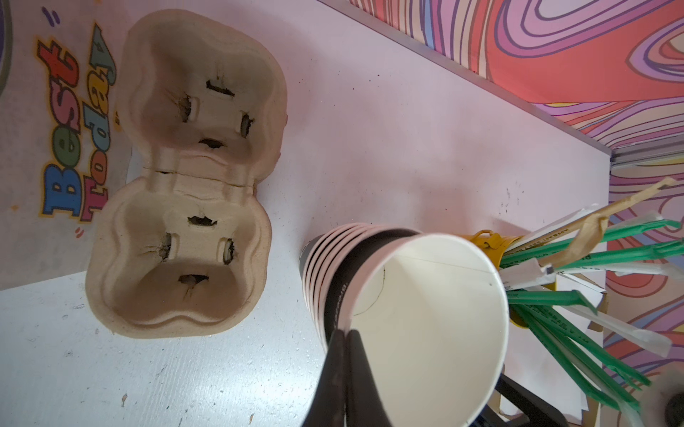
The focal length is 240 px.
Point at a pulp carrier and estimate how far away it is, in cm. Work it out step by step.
Position in the image: (185, 178)
Endpoints: (166, 338), (217, 22)
Span in the image = sqrt((217 - 166)^2 + (338 - 22)^2) = 320 px
True span: about 21.3 cm
Depth = focal length * true span / span in the image = 240 * 21.3 / 320 = 16.0 cm
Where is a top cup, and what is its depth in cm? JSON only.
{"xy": [425, 314], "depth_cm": 16.0}
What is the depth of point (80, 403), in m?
0.219
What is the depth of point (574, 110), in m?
0.473
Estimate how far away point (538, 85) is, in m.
0.436
